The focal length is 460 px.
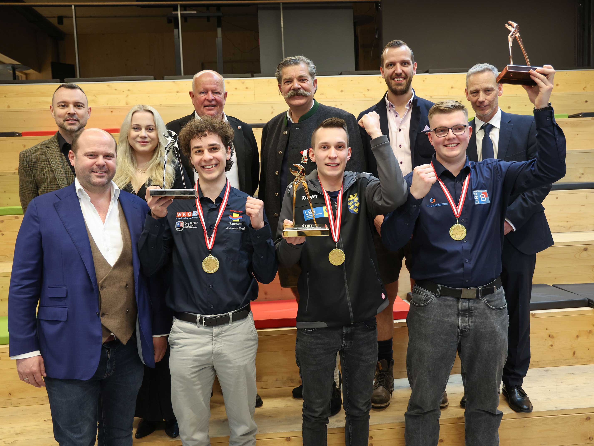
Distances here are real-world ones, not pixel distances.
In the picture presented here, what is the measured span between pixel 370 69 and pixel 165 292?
28.1 ft

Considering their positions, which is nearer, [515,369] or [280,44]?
[515,369]

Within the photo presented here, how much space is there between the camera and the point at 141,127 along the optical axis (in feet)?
7.70

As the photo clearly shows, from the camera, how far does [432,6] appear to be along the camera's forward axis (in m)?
8.10

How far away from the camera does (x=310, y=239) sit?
201 cm

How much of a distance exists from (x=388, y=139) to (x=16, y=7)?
7.85 meters

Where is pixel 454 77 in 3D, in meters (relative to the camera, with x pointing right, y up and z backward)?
(2.04, 1.89, -5.93)

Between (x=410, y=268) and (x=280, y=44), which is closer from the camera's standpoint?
(x=410, y=268)

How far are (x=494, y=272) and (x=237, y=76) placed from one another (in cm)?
515

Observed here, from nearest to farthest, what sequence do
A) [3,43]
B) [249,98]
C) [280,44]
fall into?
[249,98], [280,44], [3,43]

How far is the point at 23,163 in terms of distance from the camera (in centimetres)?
241

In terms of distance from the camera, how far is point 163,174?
2.19 metres

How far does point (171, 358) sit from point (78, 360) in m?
0.37

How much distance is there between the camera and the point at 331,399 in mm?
2244

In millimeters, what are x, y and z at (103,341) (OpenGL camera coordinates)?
(-751, -460, -1774)

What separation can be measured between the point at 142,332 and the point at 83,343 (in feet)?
0.74

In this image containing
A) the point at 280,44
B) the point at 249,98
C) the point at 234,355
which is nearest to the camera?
the point at 234,355

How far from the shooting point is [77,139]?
1800mm

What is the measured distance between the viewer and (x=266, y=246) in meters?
1.92

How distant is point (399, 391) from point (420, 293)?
0.89 metres

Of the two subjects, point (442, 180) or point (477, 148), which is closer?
point (442, 180)

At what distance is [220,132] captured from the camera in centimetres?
201

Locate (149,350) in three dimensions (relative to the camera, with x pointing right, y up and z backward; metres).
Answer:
(-0.60, -0.52, -1.87)
